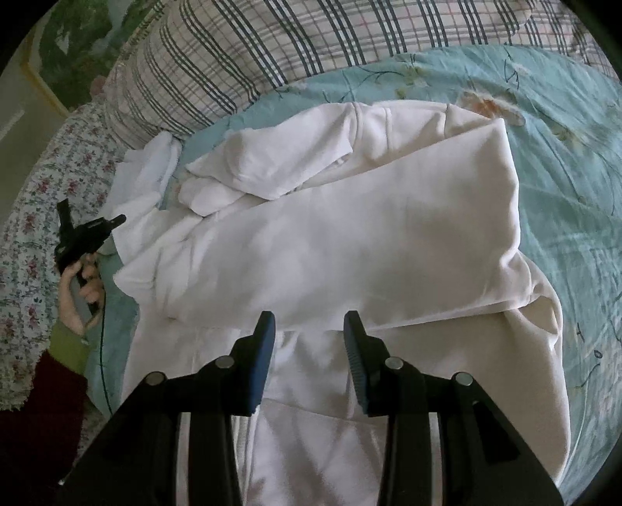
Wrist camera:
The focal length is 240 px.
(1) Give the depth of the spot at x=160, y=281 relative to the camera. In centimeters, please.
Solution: 29.5 centimeters or so.
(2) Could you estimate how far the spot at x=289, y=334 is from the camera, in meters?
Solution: It's 0.189 meters away.
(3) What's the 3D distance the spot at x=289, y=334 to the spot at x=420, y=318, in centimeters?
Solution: Estimated: 10.3 centimeters.
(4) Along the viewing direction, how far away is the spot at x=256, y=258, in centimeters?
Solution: 24.4 centimeters, roughly.
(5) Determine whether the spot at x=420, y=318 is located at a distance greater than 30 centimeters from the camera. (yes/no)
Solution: No
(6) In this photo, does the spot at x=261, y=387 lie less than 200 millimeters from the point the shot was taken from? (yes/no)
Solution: Yes
